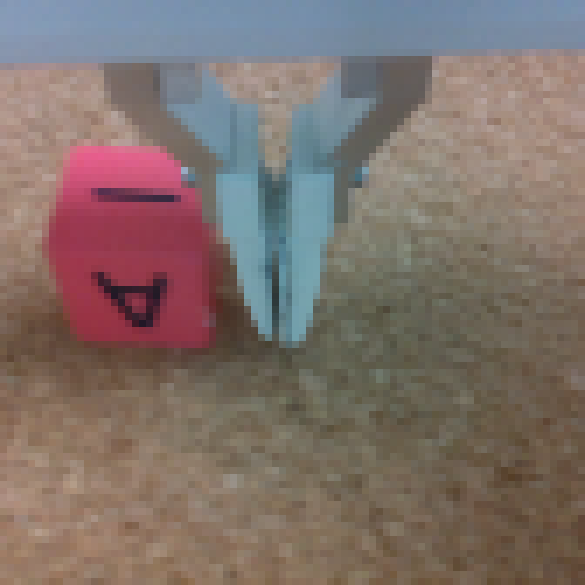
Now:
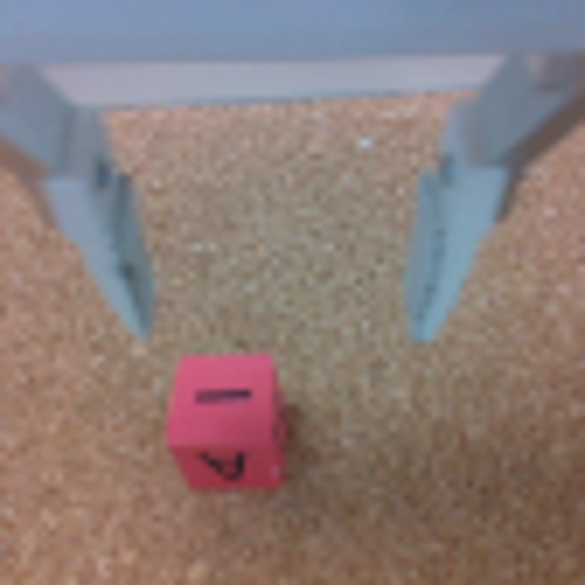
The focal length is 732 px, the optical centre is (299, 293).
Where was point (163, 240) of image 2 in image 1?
out of view
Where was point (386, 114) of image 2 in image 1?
out of view
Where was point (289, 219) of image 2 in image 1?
out of view
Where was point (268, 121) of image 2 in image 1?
out of view
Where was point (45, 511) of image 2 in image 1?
out of view
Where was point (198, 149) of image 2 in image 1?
out of view
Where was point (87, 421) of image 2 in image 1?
out of view
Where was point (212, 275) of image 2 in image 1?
out of view
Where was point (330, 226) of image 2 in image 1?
out of view
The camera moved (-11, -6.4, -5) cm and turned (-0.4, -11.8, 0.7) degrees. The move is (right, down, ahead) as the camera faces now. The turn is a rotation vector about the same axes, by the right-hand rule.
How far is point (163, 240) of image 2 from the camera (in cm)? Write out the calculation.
In image 1: out of view, so can't triangulate
Depth ≈ 34.1 cm
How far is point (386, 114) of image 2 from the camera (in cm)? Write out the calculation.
In image 1: out of view, so can't triangulate
Depth ≈ 37.8 cm
